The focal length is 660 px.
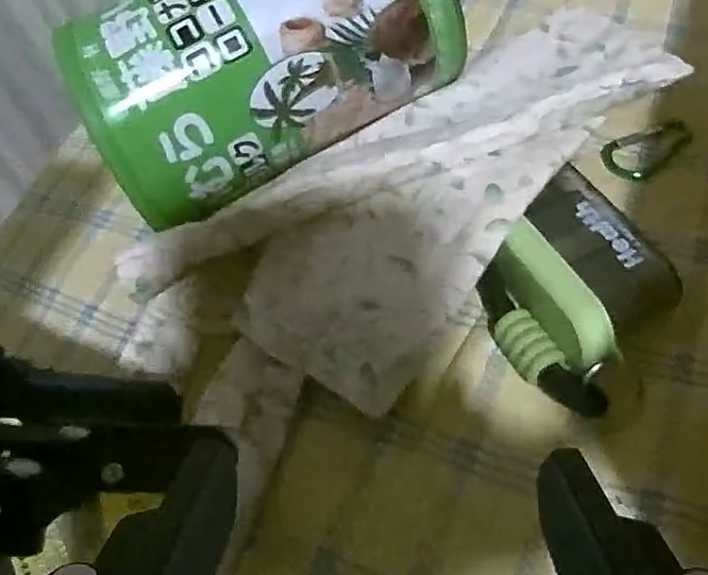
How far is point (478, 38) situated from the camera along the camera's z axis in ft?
1.002

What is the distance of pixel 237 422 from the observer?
0.703 feet

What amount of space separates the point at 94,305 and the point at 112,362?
1.39 inches

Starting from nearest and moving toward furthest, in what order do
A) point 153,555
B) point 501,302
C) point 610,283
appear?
point 153,555
point 610,283
point 501,302

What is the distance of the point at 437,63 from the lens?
0.240 m

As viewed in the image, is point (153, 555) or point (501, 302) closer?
point (153, 555)

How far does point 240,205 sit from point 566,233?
113 millimetres

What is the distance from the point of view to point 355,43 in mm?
222

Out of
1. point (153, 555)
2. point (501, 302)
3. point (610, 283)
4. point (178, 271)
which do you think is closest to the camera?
point (153, 555)

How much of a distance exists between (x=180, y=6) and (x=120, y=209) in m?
0.120

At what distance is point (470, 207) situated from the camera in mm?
211

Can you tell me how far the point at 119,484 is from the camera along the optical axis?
14.7 centimetres

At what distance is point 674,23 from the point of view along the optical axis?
0.925ft

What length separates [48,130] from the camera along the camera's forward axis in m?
0.506

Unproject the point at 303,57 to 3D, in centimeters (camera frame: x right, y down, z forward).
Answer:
(-1.8, -8.0, 21.9)

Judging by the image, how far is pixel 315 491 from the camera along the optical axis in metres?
0.194

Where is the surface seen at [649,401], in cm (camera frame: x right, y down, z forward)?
(9.0, 3.5, 18.4)

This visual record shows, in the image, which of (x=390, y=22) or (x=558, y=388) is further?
(x=390, y=22)

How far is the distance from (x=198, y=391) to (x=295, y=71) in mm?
118

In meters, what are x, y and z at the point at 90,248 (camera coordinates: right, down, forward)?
(-0.125, -0.018, 0.292)

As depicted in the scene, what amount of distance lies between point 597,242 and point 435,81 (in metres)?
0.097

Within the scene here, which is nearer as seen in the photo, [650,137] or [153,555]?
[153,555]

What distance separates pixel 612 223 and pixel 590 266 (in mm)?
21
